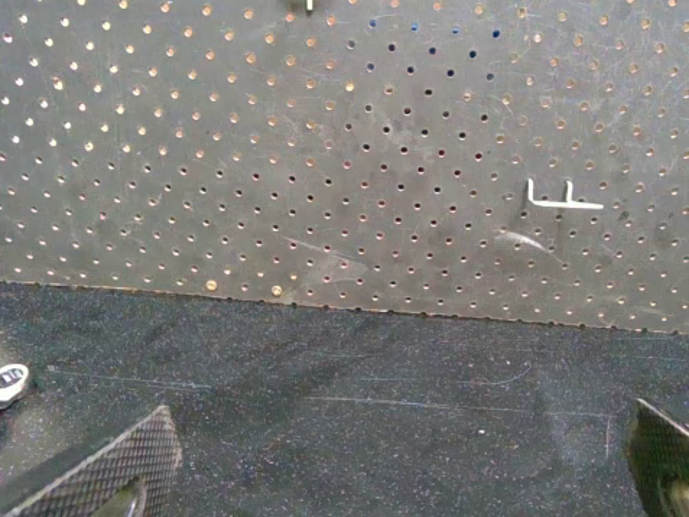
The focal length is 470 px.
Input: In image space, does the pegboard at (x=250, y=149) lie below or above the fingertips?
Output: above
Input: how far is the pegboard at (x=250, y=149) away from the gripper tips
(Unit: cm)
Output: roughly 27.3 cm
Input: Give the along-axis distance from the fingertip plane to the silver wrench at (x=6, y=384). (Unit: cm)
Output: roughly 13.7 cm
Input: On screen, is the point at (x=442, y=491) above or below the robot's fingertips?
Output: below
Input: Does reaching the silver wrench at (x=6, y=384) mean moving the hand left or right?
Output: left
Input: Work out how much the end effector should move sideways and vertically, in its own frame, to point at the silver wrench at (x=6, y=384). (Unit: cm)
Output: 24.9 cm left, then 12.5 cm down
